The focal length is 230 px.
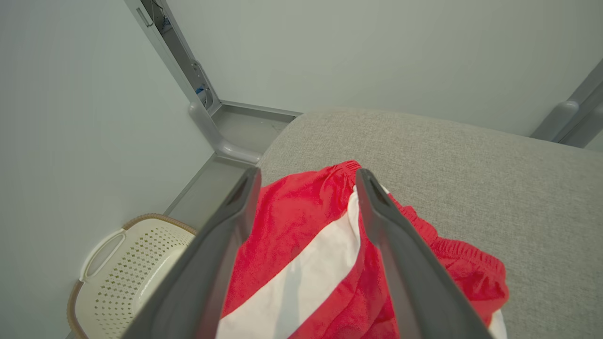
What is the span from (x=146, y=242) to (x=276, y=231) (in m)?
0.56

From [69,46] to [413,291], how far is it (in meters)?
0.55

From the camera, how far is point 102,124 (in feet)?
1.41

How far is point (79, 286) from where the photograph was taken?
0.46m

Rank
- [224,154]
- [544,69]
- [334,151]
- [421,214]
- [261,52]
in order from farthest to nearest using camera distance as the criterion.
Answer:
[224,154] → [261,52] → [544,69] → [334,151] → [421,214]

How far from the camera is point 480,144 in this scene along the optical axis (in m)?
0.26

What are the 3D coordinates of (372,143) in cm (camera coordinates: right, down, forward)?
(8.6, -2.1, 27.6)

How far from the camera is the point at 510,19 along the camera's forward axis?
37.8 cm

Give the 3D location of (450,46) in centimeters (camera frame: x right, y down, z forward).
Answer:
(30.2, -23.1, 45.1)

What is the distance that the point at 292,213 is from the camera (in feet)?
0.65

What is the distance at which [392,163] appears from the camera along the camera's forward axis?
0.823 feet

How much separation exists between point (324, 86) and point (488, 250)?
56.6cm

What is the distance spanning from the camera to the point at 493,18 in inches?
15.25

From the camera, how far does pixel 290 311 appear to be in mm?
160

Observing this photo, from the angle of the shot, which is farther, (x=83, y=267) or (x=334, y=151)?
(x=83, y=267)

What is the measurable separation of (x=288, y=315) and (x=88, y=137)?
0.49m

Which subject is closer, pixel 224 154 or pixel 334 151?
pixel 334 151

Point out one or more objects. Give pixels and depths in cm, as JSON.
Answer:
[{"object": "grey metal frame post", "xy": [175, 68], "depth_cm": 53.2}, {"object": "garment", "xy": [302, 263], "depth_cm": 17.7}, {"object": "cream perforated basket", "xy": [118, 273], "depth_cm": 53.5}]
